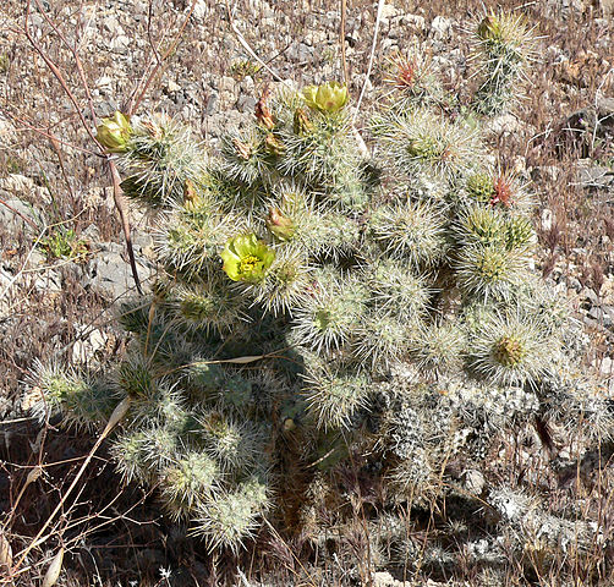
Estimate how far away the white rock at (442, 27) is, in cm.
724.2
